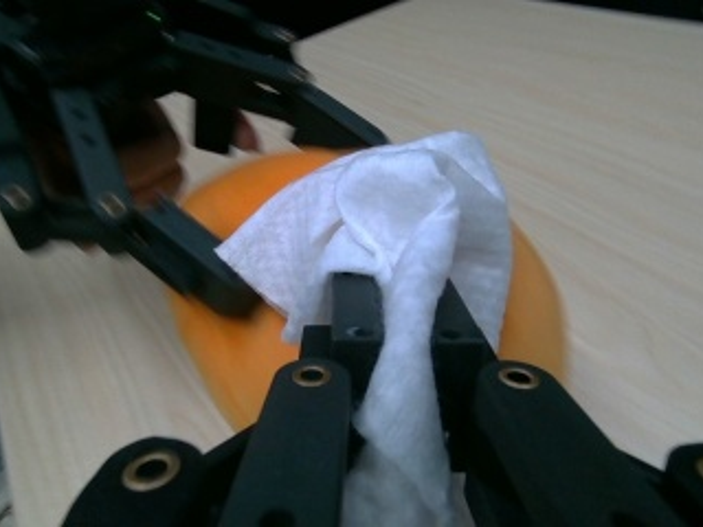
the wipe at x=400, y=220 depth estimate = 90 millimeters
the wipe at x=400, y=220 to the surface at x=203, y=73 straight line = 123 millimeters
the surface at x=203, y=73 distance from lens = 174 millimeters
the surface at x=280, y=268 observed depth = 100 millimeters
